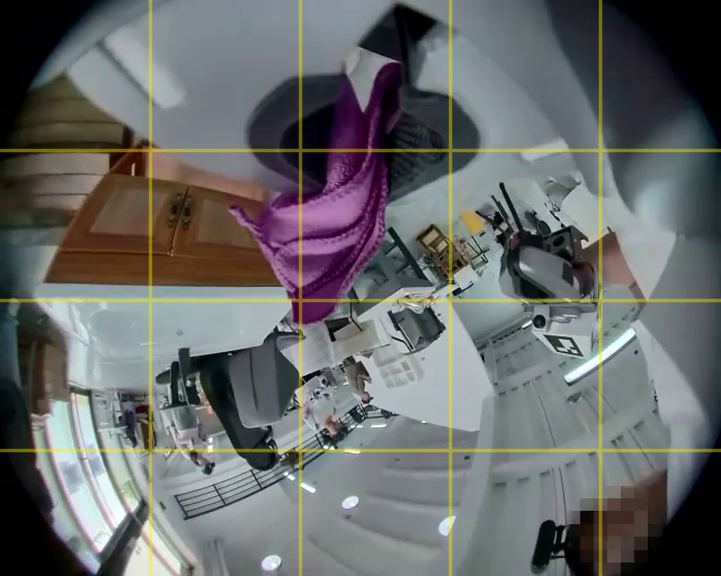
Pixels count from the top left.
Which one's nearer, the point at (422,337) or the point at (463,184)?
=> the point at (463,184)
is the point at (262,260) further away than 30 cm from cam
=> yes
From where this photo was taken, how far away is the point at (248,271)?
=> 46 cm
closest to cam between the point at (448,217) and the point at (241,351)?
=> the point at (241,351)
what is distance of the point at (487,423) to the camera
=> 161 cm
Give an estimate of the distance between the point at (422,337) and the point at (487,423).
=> 158 cm
